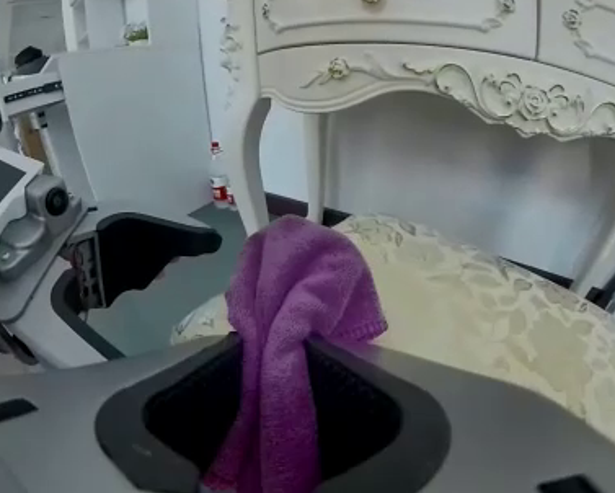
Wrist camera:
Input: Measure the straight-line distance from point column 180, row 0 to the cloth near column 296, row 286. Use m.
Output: ~1.197 m
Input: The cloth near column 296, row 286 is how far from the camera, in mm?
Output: ~117 mm
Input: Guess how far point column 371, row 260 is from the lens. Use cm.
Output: ~19.7 cm
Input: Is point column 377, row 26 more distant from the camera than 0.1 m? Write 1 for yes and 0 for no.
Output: 1
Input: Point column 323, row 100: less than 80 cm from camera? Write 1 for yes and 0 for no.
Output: 1
